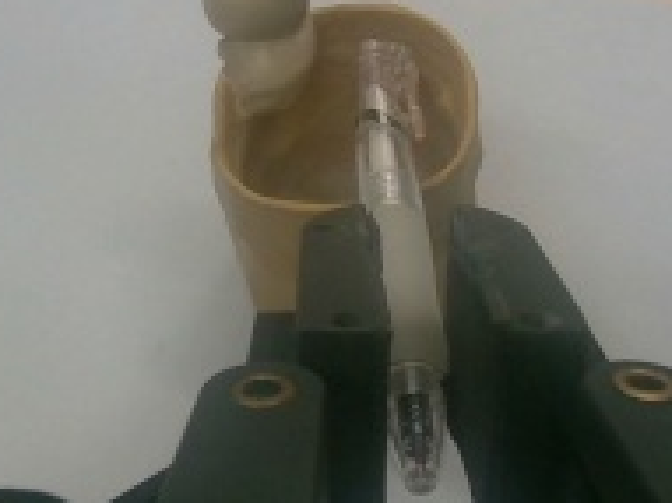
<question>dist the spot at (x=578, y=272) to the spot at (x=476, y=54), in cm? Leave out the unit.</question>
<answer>11.4</answer>
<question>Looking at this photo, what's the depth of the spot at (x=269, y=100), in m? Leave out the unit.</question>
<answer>0.200</answer>
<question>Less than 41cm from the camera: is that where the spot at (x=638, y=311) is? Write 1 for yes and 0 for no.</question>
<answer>1</answer>
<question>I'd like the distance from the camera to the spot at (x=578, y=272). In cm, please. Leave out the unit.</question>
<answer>24.4</answer>
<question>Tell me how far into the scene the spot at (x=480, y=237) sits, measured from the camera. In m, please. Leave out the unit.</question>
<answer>0.099</answer>
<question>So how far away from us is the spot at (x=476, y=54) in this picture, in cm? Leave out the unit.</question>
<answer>31.5</answer>
